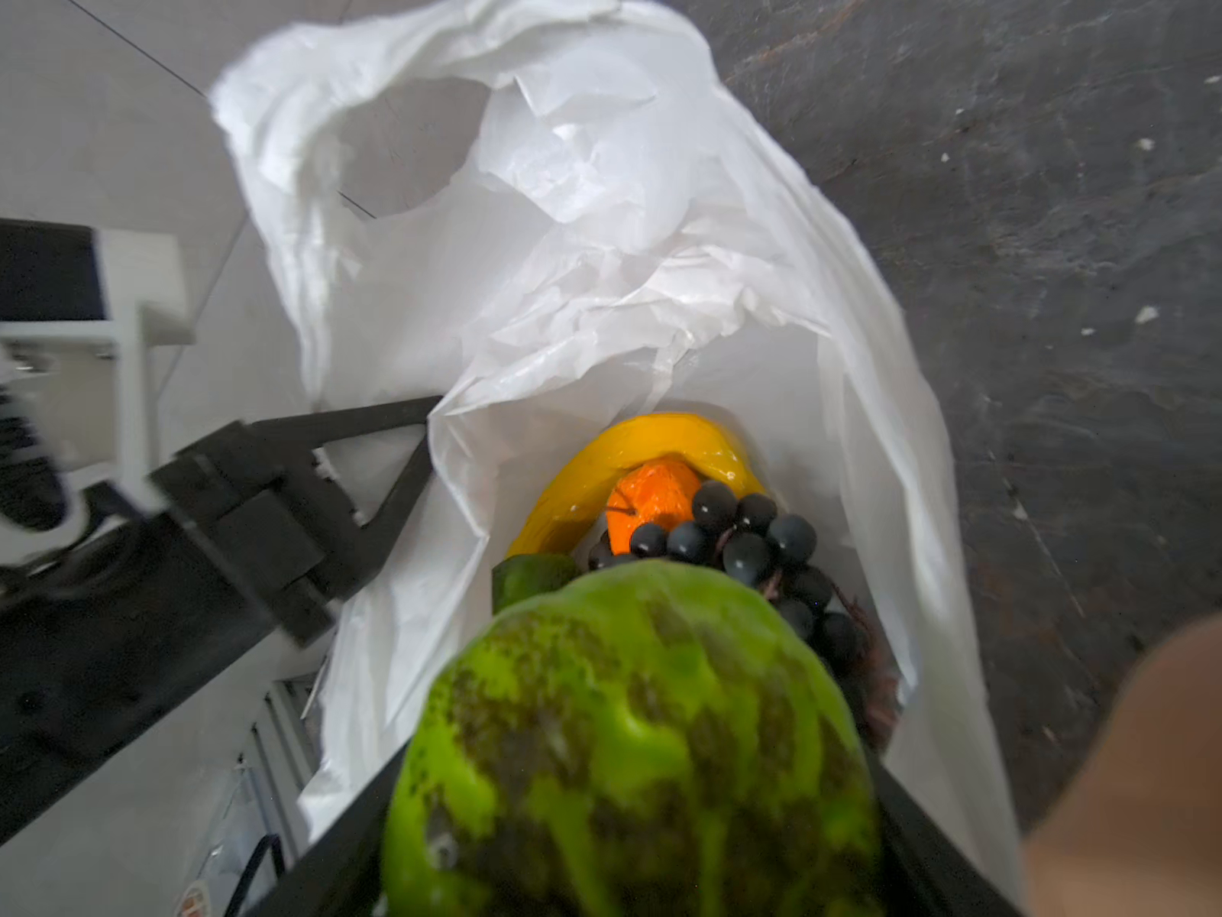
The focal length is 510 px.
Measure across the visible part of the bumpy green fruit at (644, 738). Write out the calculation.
Actual span: about 5.9 cm
Edges: (414, 738), (857, 738)
Span in the image = 857 - 414 = 443 px
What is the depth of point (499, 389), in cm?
20.0
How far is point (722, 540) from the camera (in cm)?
20.2
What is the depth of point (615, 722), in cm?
6.0
